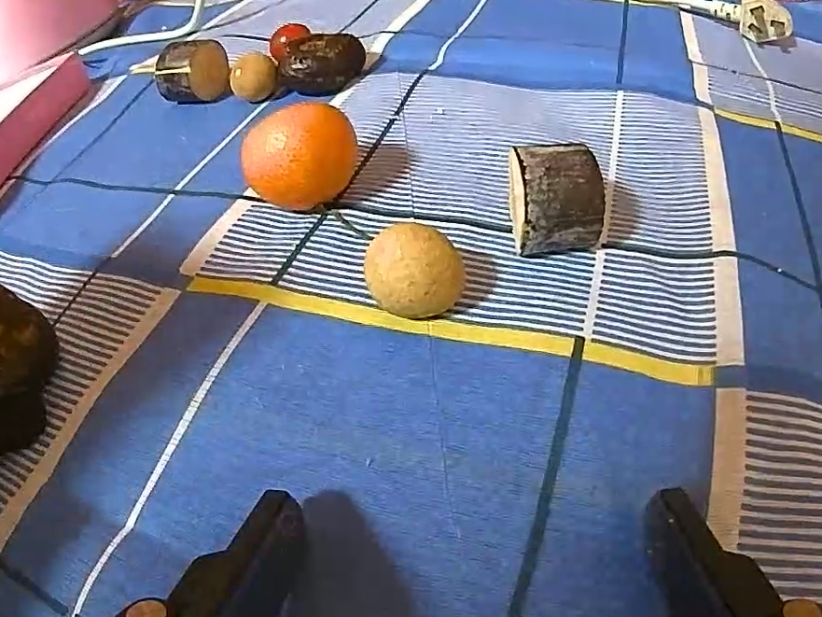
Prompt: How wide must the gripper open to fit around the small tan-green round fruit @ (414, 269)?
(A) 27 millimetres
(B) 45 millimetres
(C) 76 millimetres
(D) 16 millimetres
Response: A

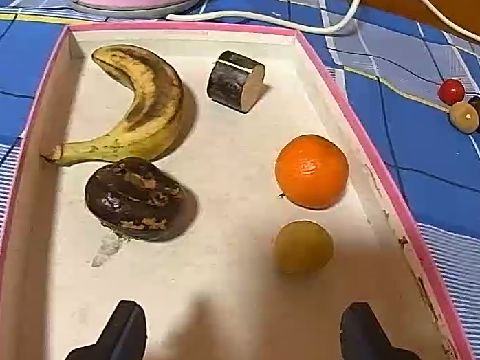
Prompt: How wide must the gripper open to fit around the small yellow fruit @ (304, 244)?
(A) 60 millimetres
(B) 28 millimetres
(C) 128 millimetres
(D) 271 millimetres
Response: B

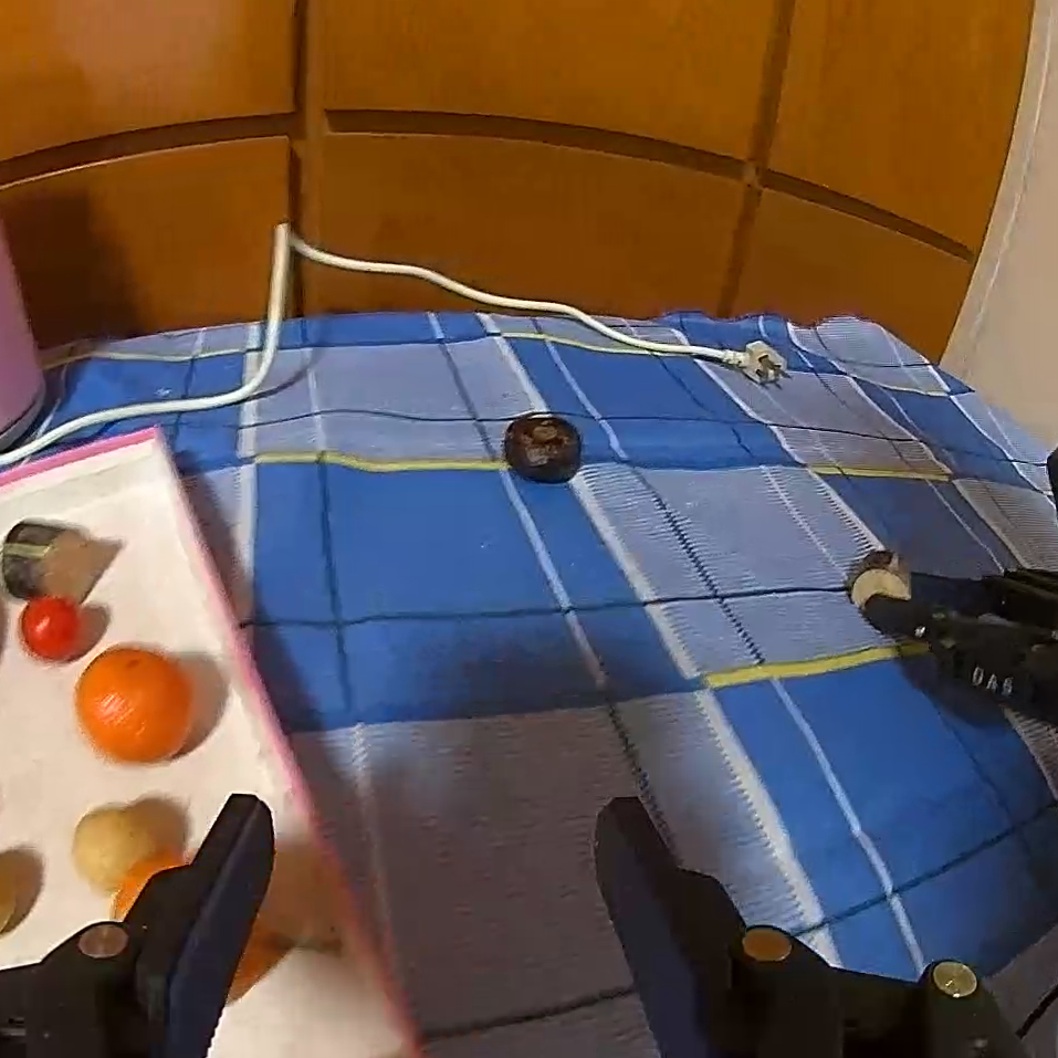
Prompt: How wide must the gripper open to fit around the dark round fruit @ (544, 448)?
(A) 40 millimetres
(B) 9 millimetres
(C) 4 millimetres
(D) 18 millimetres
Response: A

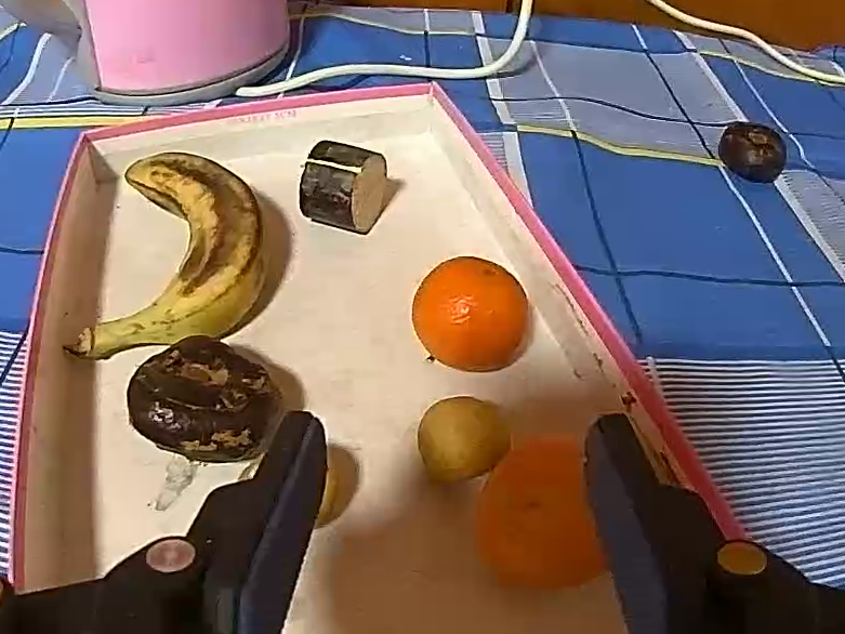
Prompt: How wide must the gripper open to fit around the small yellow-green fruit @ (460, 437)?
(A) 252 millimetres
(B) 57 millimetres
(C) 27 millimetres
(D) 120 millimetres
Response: C

